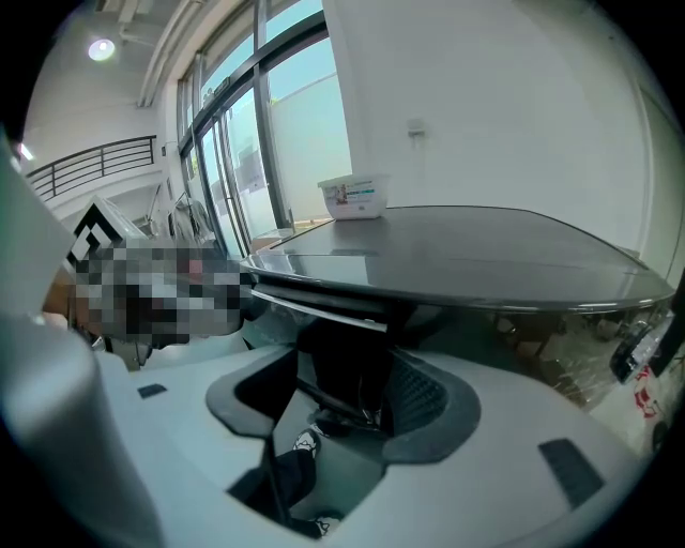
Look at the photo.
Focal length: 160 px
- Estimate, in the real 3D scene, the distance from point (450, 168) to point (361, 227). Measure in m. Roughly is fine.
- 0.79 m.
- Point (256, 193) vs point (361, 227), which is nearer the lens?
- Point (361, 227).
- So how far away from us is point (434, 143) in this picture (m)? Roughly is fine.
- 0.61 m.
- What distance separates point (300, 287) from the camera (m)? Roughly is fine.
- 0.11 m.
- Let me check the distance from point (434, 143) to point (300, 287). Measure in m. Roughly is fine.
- 0.93 m.
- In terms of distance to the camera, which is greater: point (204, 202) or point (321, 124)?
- Point (204, 202).
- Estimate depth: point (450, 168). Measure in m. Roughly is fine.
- 0.63 m.
